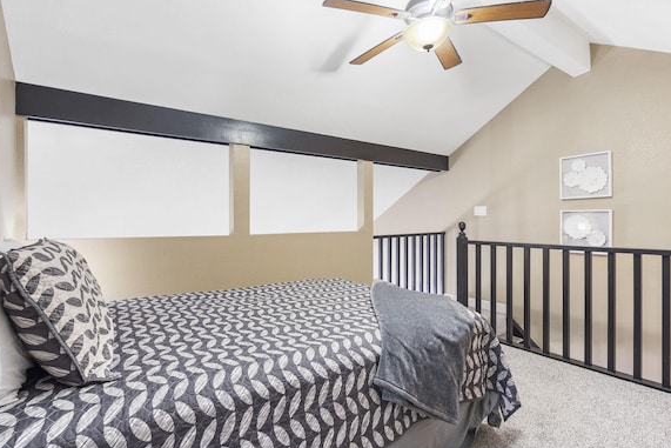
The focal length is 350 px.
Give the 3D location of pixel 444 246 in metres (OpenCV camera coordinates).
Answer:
(1.51, 0.30, 4.77)

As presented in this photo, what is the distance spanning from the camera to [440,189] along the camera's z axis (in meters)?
4.83

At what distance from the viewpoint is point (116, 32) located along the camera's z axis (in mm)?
2198

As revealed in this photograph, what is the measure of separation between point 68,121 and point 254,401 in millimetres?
2487

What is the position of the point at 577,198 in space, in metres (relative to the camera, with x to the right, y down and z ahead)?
(2.49, -0.27, 3.54)

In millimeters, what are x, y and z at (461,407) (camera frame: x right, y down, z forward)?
(570, 828, 1571)

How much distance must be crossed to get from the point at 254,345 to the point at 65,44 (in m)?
2.24

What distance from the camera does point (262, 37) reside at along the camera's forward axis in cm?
252

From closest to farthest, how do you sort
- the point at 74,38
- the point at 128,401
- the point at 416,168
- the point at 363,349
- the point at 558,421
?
the point at 128,401
the point at 363,349
the point at 558,421
the point at 74,38
the point at 416,168

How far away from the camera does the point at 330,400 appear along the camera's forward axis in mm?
1184

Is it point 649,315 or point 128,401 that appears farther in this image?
point 649,315

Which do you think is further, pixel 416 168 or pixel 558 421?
pixel 416 168

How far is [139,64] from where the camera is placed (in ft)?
7.92

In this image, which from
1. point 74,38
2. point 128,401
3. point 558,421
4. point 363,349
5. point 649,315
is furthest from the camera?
point 649,315

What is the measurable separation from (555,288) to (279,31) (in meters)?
3.66

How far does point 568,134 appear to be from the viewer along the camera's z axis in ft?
11.9

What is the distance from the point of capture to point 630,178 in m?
3.21

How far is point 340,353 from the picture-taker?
1.27 meters

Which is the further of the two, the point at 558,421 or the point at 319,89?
the point at 319,89

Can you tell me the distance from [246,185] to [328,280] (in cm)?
120

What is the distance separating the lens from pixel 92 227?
364cm

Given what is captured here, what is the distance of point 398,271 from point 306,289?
238 centimetres

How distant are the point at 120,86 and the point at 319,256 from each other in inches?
86.0
